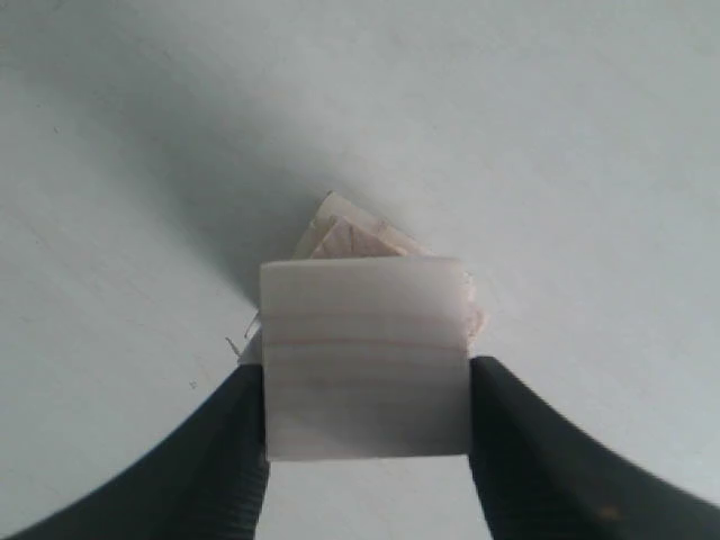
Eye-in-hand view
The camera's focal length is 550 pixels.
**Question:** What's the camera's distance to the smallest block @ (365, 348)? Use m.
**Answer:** 0.11 metres

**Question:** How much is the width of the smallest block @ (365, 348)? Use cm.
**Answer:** 4 centimetres

